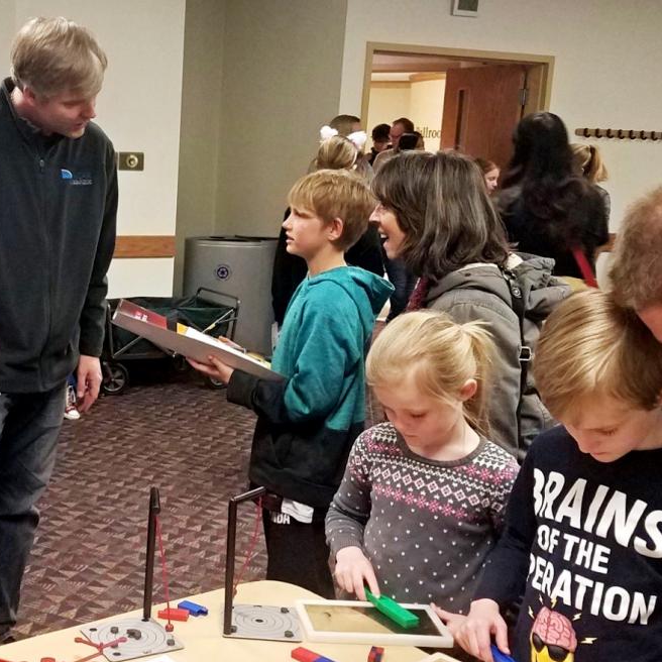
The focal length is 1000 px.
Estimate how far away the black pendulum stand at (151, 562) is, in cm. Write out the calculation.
Edges: (156, 487), (145, 620)
Actual size ≈ 19.8 cm
Size in the image = √((156 - 145)² + (620 - 487)²) = 133 px
Depth = focal length · actual size / size in the image = 1000 · 19.8 / 133 = 148.9 cm
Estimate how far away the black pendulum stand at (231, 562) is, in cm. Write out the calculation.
Edges: (255, 489), (224, 635)
Actual size ≈ 22.1 cm
Size in the image = √((255 - 224)² + (635 - 489)²) = 149 px
Depth = focal length · actual size / size in the image = 1000 · 22.1 / 149 = 148.3 cm
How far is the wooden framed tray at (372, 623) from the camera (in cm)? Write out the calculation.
Edges: (300, 620), (447, 629)
Actual size ≈ 22.5 cm
Size in the image = √((447 - 300)² + (629 - 620)²) = 147 px
Depth = focal length · actual size / size in the image = 1000 · 22.5 / 147 = 153.1 cm
